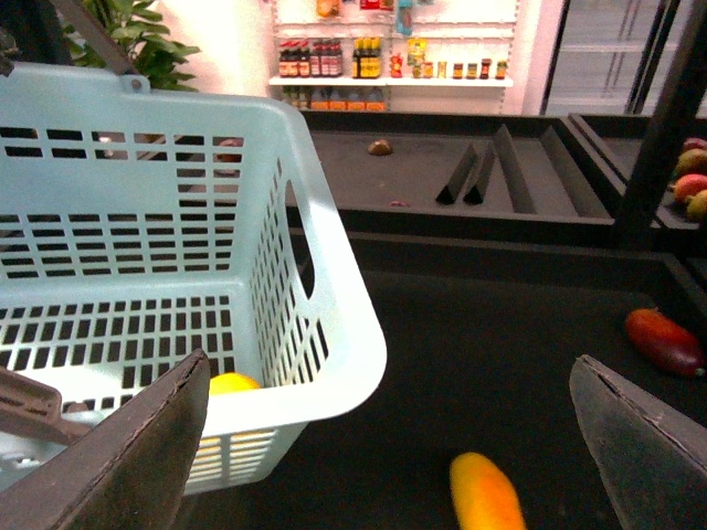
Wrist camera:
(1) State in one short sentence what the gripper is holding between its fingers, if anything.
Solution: The gripper is holding nothing between its fingers.
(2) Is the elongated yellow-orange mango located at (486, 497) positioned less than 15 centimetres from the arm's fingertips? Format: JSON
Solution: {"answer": false}
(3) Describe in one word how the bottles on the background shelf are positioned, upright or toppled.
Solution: Upright
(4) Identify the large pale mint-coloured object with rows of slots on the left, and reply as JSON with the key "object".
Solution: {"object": "basket"}
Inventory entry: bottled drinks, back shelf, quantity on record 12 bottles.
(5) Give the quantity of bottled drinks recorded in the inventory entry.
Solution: 12 bottles
